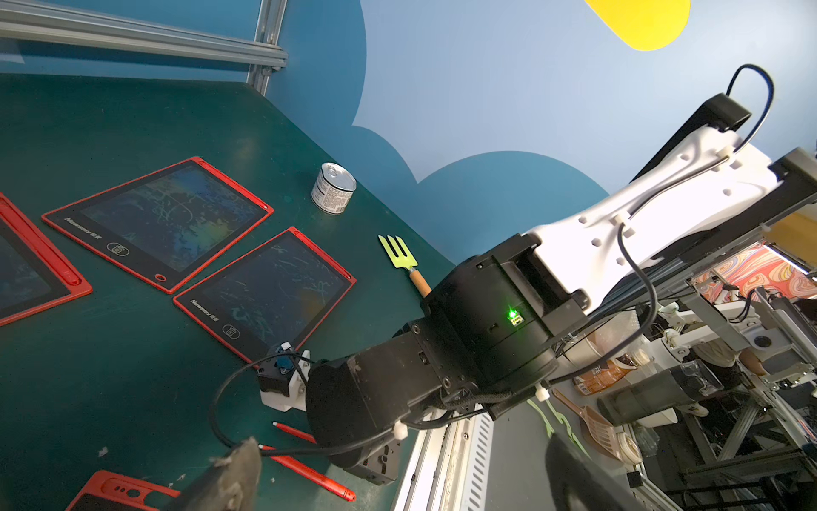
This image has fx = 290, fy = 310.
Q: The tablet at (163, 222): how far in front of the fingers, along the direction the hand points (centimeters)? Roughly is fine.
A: 30 centimeters
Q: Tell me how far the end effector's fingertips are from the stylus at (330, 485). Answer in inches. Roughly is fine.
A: 11 inches
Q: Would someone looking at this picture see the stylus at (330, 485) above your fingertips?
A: no
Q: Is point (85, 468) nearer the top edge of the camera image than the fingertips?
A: no
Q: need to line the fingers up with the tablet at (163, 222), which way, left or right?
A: left
